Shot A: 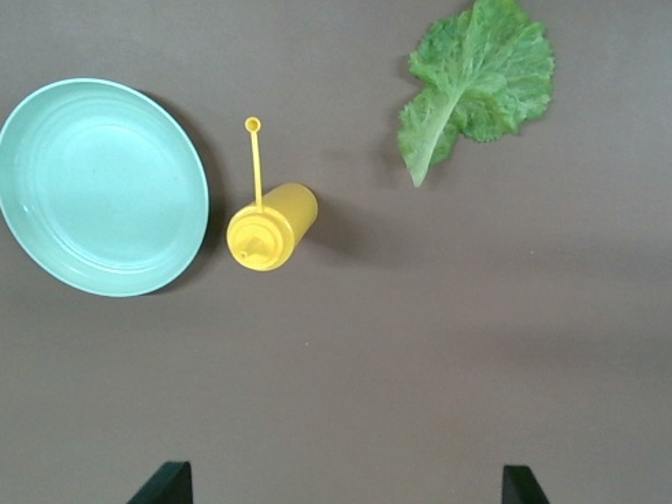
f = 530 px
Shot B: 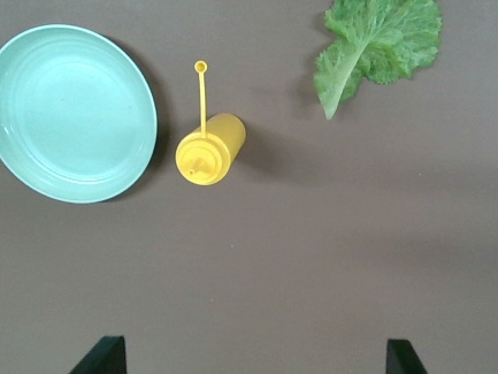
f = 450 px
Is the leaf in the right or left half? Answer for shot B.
Right
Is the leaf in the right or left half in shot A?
Right
